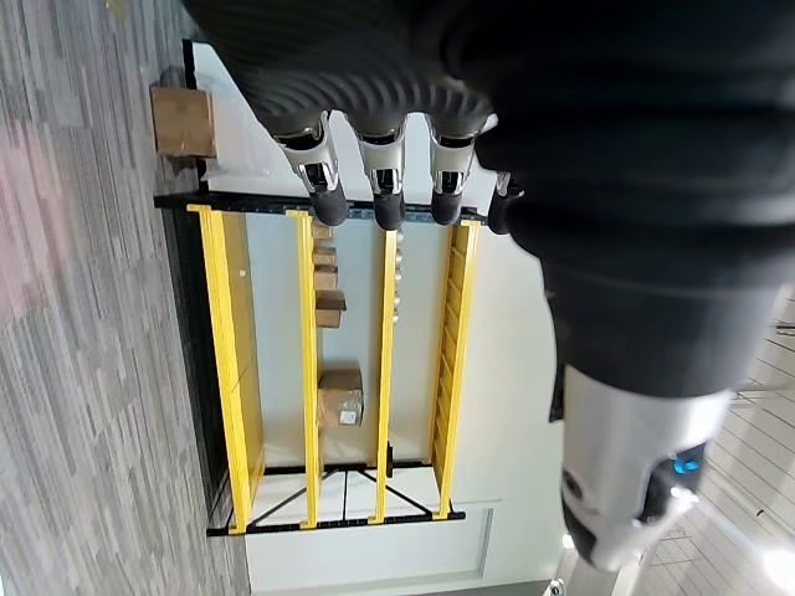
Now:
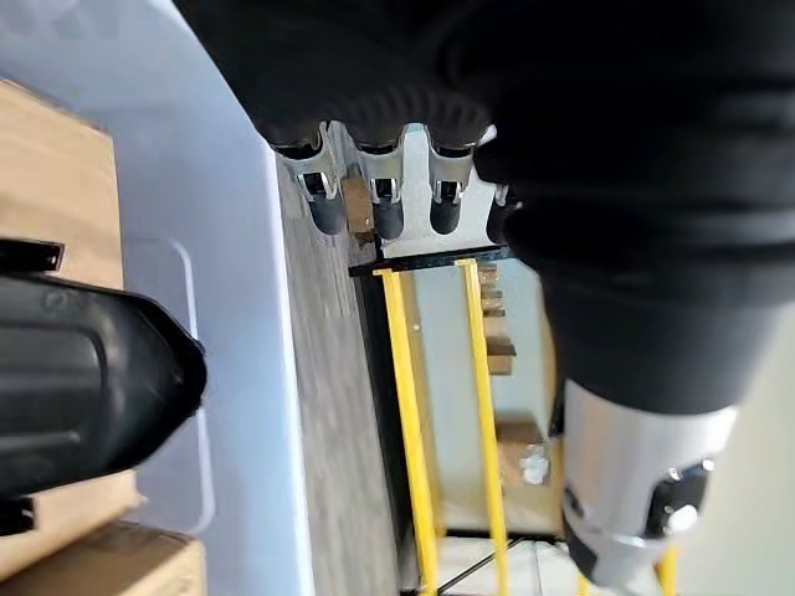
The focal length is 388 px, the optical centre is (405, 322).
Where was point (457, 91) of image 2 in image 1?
on the gripper
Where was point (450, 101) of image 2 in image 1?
on the gripper
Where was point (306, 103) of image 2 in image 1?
on the gripper
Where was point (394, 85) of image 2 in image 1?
on the gripper
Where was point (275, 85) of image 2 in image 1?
on the gripper
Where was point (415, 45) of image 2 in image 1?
on the gripper
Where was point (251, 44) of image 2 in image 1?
on the gripper
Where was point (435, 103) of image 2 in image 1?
on the gripper
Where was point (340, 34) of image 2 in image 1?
on the gripper
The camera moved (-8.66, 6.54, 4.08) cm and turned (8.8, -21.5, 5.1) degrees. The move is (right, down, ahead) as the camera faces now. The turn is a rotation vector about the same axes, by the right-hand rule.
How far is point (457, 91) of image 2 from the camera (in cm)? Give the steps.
Same point in image 1: it moves with the camera, so can't triangulate
Depth ≈ 7.8 cm
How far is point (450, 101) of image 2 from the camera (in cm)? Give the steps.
Same point in image 1: it moves with the camera, so can't triangulate
Depth ≈ 8.8 cm
